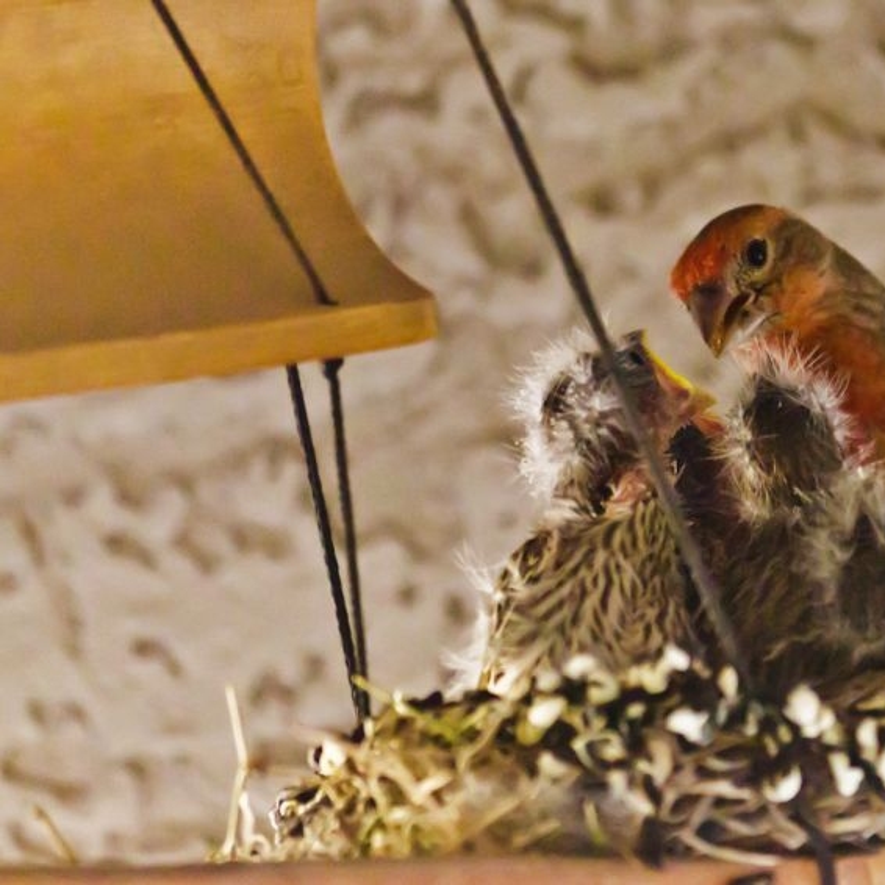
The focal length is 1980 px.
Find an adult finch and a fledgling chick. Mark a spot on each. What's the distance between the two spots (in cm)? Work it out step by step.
Adult finch: pixel (837, 343), depth ≈ 33.8 cm
Fledgling chick: pixel (593, 519), depth ≈ 31.1 cm
Offset in the image plane ≈ 5.0 cm
Depth offset = 33.8 − 31.1 = 2.7 cm
Distance = √(offset in the image plane² + depth offset²) = √(5.0² + 2.7²) = 5.7 cm
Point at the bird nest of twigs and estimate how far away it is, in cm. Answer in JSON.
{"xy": [713, 754], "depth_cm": 25.8}
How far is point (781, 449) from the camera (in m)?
0.296
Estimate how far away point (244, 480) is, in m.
0.451
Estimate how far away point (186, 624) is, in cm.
45.3
